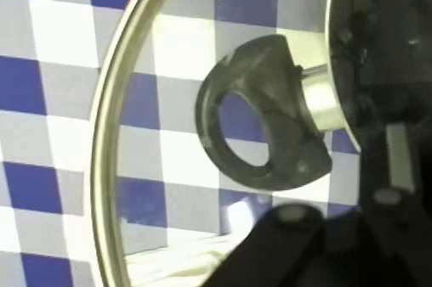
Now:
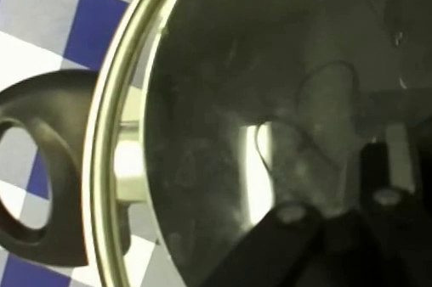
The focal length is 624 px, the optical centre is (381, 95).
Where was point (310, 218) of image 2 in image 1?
on the gripper
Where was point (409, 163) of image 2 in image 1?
on the gripper
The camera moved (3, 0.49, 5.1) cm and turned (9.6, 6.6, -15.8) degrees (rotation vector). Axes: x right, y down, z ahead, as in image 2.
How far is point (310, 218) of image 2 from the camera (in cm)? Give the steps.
Same point in image 1: it moves with the camera, so can't triangulate
Depth by eye ≈ 11.6 cm
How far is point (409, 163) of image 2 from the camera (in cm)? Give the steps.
Same point in image 1: it moves with the camera, so can't triangulate
Depth by eye ≈ 14.2 cm
